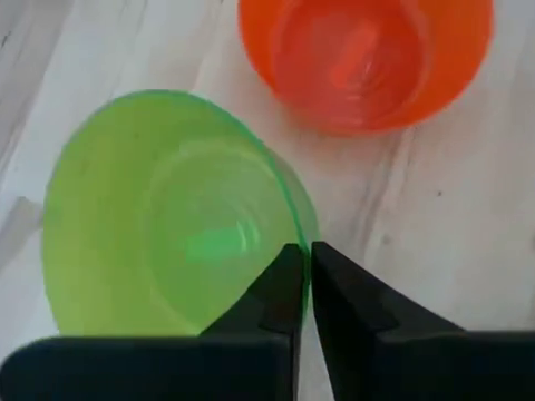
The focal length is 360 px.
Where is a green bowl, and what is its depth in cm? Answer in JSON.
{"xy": [180, 206], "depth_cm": 14.9}
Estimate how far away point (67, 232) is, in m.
0.14
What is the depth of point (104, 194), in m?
0.15
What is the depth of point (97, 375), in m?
0.03
